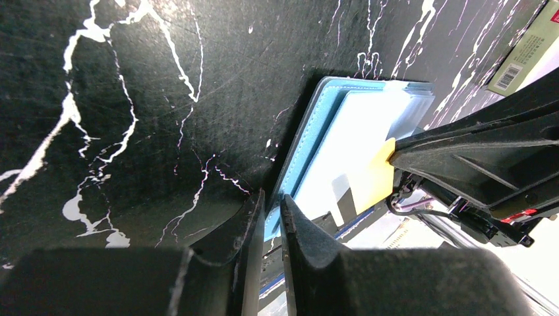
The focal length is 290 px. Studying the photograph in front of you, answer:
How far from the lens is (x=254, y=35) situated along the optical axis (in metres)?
0.086

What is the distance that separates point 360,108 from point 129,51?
0.351 feet

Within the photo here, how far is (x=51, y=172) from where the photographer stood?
7.1 cm

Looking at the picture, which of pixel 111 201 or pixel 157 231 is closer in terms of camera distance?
pixel 111 201

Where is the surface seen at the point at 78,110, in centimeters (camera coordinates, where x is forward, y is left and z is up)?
(6.6, 4.6, 1.2)

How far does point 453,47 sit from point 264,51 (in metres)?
0.184

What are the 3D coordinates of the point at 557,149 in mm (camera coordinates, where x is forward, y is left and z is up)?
(162, -162, 7)

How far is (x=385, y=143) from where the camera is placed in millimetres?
182

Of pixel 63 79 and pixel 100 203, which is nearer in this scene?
pixel 63 79

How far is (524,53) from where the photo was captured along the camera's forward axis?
0.349m

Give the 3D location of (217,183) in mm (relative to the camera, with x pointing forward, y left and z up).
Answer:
(120, 24, -9)

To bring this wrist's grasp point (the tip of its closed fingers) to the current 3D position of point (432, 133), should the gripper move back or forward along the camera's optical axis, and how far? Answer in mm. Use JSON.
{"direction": "forward", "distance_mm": 29}

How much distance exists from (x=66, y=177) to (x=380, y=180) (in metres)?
0.194

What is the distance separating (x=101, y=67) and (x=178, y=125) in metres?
0.028

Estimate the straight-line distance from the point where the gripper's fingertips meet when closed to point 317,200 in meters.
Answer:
0.039

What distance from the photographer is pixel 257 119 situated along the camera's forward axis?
111mm

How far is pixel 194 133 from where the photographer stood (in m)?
0.095

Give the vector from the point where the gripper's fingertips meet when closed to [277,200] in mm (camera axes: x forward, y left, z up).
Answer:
(0, -4, -3)

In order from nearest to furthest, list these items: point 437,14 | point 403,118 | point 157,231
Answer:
point 157,231, point 437,14, point 403,118

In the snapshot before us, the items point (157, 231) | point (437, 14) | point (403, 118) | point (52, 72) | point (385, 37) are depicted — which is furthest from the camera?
point (403, 118)

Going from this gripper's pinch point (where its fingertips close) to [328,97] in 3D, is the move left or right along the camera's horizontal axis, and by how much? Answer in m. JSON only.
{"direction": "right", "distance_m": 0.026}

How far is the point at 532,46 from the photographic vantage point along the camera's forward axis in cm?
34.3

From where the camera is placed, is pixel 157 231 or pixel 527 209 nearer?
pixel 157 231

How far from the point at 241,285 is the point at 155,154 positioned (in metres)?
0.048

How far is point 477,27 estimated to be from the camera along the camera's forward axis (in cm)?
21.9

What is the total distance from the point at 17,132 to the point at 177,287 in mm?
56

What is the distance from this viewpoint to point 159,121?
0.083 meters
